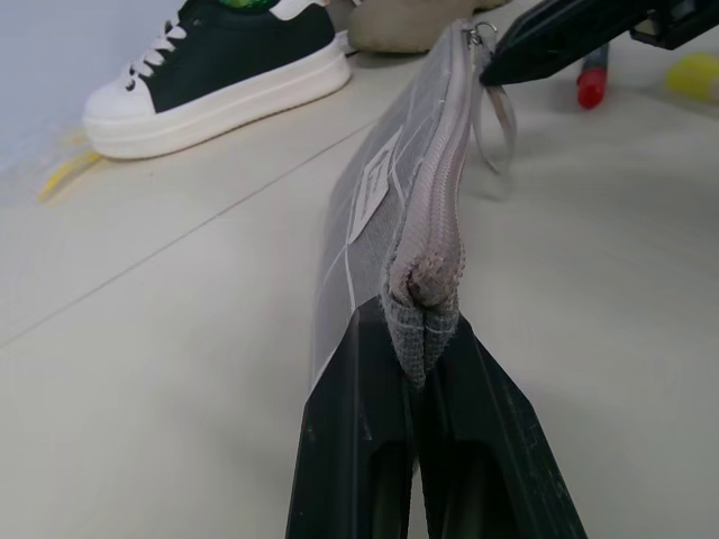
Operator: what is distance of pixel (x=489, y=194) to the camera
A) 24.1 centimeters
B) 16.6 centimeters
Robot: A
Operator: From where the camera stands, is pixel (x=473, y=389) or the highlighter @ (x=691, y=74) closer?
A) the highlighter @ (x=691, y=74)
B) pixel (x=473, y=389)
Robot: B
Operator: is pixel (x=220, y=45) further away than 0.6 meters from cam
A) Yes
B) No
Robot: B
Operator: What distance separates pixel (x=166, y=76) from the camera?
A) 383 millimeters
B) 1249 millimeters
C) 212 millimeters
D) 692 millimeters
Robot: A
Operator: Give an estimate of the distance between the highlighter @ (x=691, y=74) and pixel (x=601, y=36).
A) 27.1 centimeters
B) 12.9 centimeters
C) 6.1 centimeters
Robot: B
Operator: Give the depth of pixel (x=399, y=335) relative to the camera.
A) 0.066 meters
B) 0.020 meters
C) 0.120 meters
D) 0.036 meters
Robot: A
